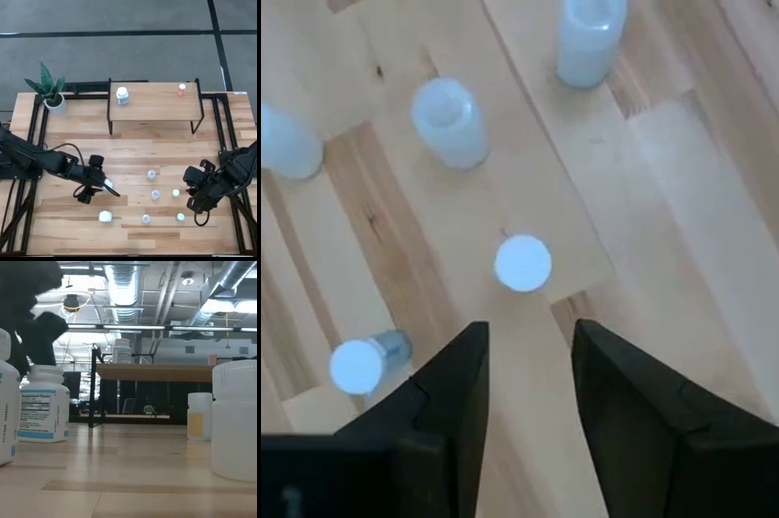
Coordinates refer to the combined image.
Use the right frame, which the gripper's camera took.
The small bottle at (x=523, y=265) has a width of 2.7 centimeters.
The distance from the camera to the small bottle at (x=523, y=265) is 21.7 centimeters.
